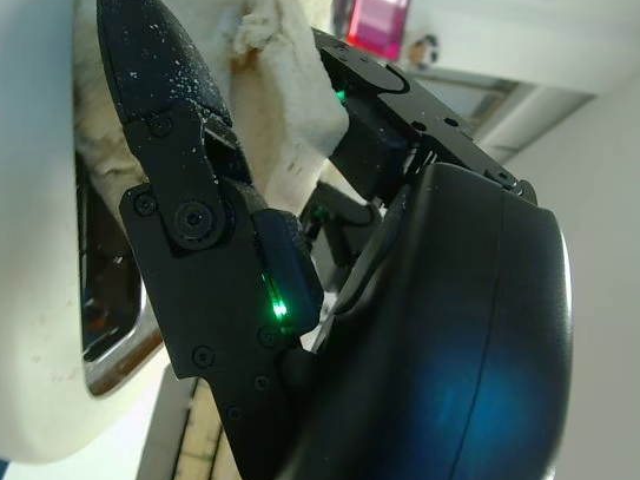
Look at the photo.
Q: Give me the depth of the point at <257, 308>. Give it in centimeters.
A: The depth is 7.6 cm.
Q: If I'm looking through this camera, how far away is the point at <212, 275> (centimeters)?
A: 7.6 cm from the camera.
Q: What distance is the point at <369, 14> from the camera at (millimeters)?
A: Roughly 1381 mm from the viewpoint.
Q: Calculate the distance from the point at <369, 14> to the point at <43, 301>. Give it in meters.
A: 1.595 m
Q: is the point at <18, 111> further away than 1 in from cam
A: yes
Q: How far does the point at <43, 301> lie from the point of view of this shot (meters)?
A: Depth: 0.082 m.
